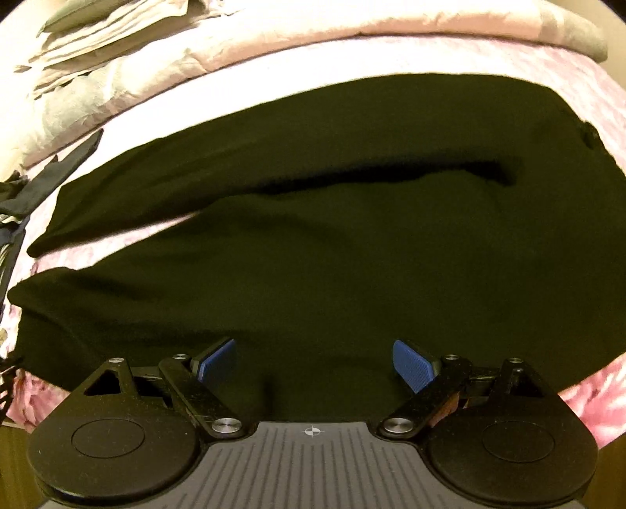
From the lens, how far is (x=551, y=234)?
0.219 meters

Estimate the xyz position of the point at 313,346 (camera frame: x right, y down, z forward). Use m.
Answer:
(0.004, 0.058, 0.228)

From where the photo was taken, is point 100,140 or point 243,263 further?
point 100,140

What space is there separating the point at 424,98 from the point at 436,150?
4.50 inches

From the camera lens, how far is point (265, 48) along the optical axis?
1.628ft

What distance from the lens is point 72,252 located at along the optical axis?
0.362 meters

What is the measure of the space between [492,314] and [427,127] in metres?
0.230

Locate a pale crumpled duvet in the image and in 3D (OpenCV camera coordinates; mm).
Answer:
[137,58], at (-441, -552, 508)

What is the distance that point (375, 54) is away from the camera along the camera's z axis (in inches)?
17.15

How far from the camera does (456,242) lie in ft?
0.788

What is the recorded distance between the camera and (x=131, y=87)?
52.6 cm

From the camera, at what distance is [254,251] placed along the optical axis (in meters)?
0.278

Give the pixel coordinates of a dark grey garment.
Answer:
(58,172)

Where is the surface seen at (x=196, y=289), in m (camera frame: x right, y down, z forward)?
(-0.109, 0.015, 0.271)

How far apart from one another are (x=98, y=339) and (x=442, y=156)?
0.434m

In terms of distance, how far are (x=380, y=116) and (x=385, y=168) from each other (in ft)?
0.310

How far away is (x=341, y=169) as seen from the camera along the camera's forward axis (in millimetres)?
295

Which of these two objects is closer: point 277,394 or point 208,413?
point 208,413

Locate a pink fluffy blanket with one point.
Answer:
[578, 90]

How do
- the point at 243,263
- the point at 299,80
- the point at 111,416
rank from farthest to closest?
1. the point at 299,80
2. the point at 243,263
3. the point at 111,416
